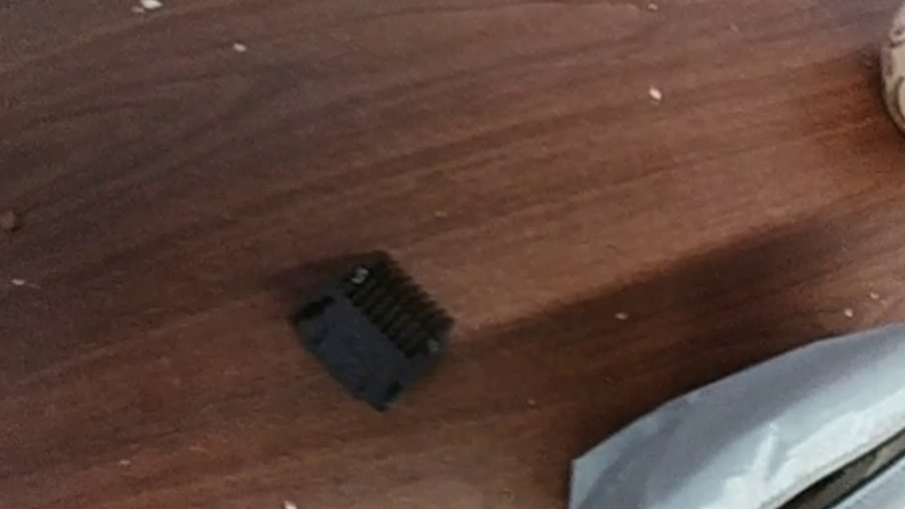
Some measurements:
Q1. A gripper sweeps horizontally across the image from the right edge to the left edge. Which does it pass first, the small black attachment at x=376, y=331 or the soft grey pouch at x=774, y=476?
A1. The soft grey pouch.

Q2. Slicing the image top to bottom at a point between the small black attachment at x=376, y=331 and the soft grey pouch at x=774, y=476, would the small black attachment at x=376, y=331 be in the right or left half?
A2. Left.

